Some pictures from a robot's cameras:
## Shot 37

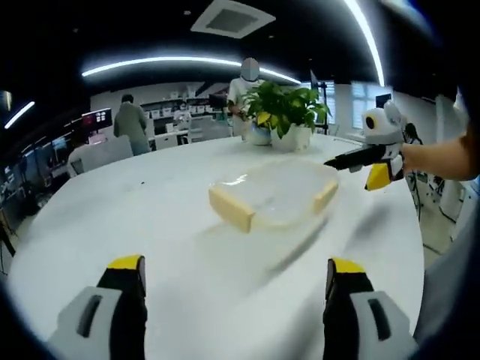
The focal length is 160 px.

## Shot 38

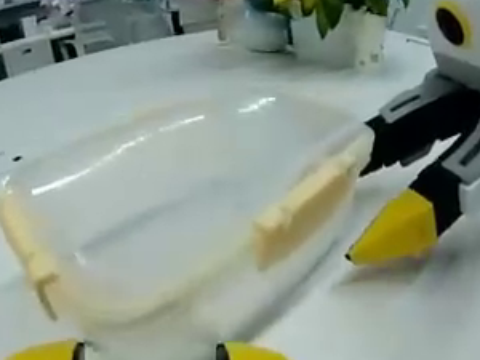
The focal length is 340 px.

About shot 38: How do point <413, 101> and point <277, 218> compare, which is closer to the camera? Point <277, 218>, by the look of it.
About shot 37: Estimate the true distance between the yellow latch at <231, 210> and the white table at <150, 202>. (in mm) It comes to 226 mm.
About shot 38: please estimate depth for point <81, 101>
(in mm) I'd estimate 459 mm.
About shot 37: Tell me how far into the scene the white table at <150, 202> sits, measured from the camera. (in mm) Somewhere near 286 mm.
